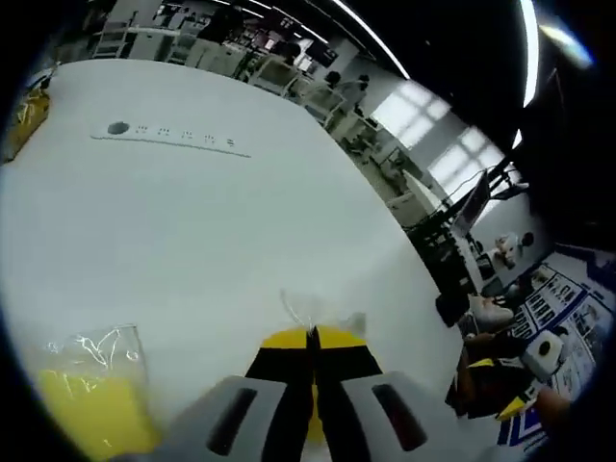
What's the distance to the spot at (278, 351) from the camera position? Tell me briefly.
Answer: The spot at (278, 351) sits about 7.4 centimetres away.
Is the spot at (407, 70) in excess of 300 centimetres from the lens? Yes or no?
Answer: yes
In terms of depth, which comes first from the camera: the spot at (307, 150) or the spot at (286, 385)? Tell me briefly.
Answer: The spot at (286, 385) is nearer.
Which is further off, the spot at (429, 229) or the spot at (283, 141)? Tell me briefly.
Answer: The spot at (429, 229) lies farther out.
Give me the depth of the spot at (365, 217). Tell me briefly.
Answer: Its depth is about 46.6 centimetres.
